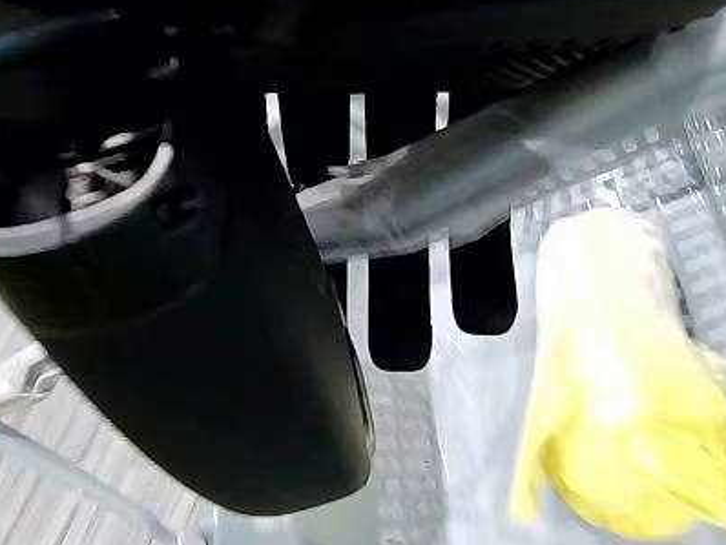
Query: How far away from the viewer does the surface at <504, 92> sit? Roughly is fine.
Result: Its depth is about 8 cm.
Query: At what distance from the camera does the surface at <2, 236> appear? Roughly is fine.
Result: 5 cm from the camera.
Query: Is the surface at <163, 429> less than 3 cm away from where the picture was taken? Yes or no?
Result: no
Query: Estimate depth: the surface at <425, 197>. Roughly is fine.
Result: Its depth is about 9 cm.
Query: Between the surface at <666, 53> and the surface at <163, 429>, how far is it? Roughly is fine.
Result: Close to 9 cm.
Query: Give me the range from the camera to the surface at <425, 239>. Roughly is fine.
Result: It's about 10 cm away.
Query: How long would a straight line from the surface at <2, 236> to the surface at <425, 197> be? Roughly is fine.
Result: 6 cm
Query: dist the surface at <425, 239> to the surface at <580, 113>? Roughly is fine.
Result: Roughly 3 cm in a straight line.
